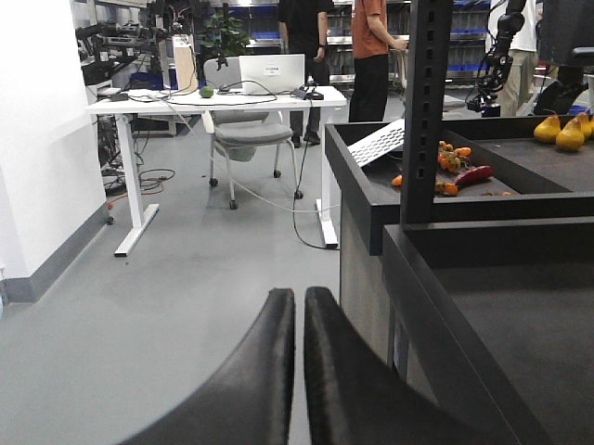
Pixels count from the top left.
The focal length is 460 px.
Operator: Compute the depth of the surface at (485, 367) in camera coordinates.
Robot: roughly 0.442 metres
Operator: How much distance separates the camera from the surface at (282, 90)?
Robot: roughly 2.317 metres
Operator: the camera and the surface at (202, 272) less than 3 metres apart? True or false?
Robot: true
